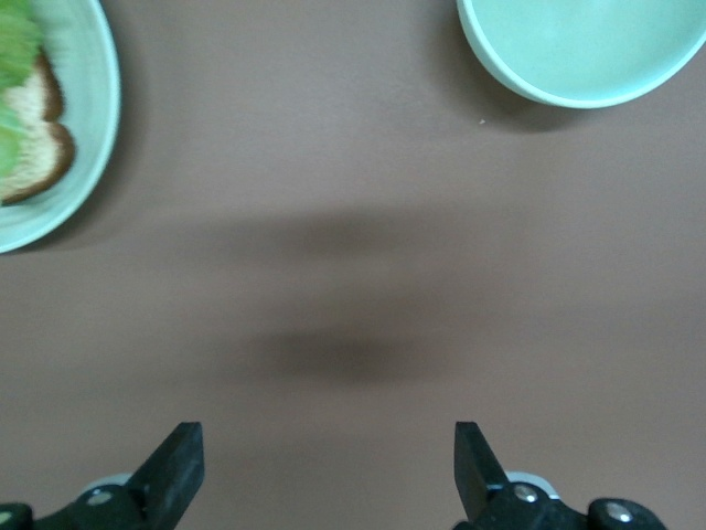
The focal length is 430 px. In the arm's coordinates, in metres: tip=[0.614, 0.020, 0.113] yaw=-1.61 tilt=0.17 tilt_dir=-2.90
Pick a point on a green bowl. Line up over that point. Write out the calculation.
Green bowl: pixel (579, 54)
Where the gripper would land: (331, 316)
Error right in the picture: about 0.149 m
Error up in the picture: about 0.158 m
Picture right, in the arm's axes = (cos(yaw), sin(yaw)) = (cos(-1.61), sin(-1.61)) = (-0.039, -0.999)
Picture up, in the arm's axes = (-sin(yaw), cos(yaw)) = (0.999, -0.039)
Move = error right * picture right + error up * picture up = 0.149 * (-0.039, -0.999) + 0.158 * (0.999, -0.039) = (0.152, -0.155) m
Goal = tip + move = (0.614, 0.020) + (0.152, -0.155) = (0.766, -0.135) m
Distance to move = sqrt(0.152^2 + (-0.155)^2) = 0.217 m
Lined up to begin with (within 0.02 m)? 0.217 >= 0.02, so no
